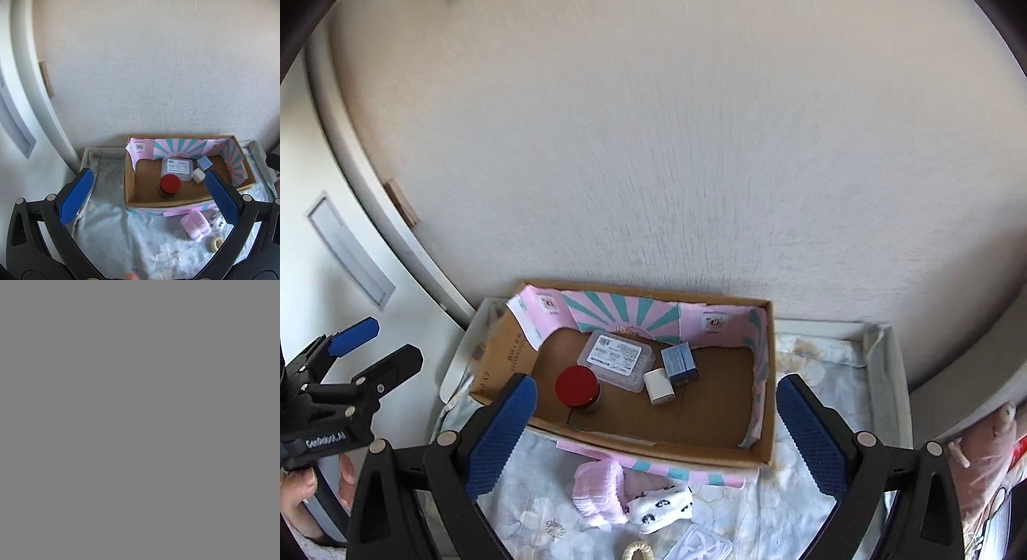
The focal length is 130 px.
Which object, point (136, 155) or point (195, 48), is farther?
point (136, 155)

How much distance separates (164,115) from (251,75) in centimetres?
25.2

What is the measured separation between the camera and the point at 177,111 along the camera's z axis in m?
0.297

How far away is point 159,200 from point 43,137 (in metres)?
0.326

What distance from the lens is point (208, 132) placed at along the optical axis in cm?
34.6

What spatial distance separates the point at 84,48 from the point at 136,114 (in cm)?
18.2

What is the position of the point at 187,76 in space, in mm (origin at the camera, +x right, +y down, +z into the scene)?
(93, -128, 231)

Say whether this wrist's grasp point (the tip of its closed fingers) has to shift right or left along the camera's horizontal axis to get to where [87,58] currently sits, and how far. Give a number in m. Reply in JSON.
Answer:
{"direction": "left", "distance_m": 0.098}

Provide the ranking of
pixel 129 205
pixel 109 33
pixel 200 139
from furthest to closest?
pixel 200 139 → pixel 129 205 → pixel 109 33

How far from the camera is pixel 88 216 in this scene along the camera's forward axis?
0.963 feet

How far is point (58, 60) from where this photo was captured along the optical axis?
0.159 m

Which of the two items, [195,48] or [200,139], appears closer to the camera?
[195,48]

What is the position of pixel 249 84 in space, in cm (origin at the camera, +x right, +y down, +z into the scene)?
(26.9, -13.9, 22.2)

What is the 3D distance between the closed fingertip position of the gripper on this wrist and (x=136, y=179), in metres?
0.245

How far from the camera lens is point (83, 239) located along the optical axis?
24.8cm

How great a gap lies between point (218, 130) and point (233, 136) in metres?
0.059

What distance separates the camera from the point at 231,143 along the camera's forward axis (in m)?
0.336

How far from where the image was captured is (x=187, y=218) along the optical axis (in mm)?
273

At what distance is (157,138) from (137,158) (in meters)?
0.090

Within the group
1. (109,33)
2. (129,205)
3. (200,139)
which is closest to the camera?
(109,33)

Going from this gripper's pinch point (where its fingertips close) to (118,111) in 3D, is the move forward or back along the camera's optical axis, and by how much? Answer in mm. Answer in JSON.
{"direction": "forward", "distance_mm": 149}

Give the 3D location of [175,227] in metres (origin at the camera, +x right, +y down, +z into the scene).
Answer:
(0.088, 0.230, 0.280)

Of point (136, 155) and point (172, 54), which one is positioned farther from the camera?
point (136, 155)

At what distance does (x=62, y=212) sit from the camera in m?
0.059

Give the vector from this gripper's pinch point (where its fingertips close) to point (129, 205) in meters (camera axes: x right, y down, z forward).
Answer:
(-0.032, 0.090, 0.098)

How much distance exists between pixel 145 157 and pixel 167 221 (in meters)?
0.196

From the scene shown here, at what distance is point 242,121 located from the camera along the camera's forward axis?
0.312 m
